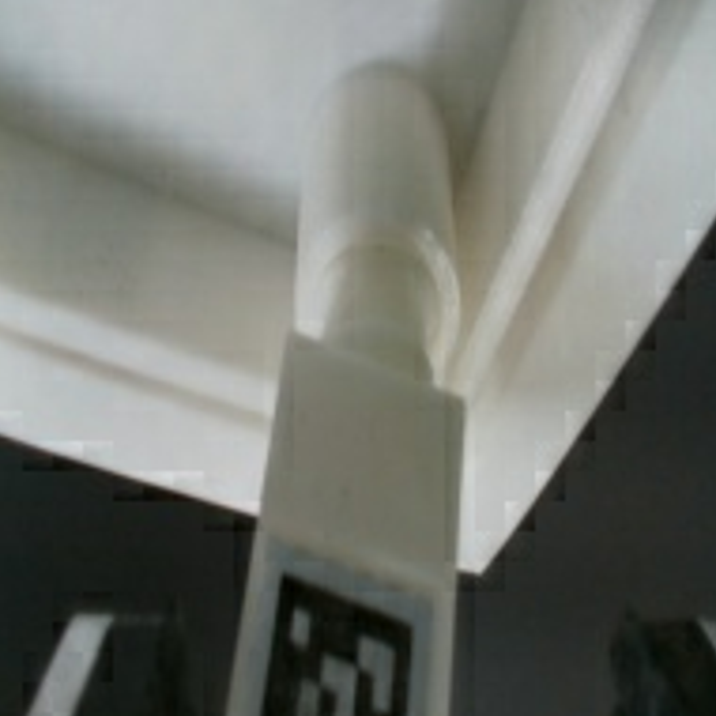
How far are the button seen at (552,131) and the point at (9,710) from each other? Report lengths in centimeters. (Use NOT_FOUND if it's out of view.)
NOT_FOUND

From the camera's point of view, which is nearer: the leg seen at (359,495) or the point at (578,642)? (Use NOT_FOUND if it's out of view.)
Looks like the leg seen at (359,495).

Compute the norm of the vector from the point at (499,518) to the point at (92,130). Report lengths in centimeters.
~10.7 centimeters

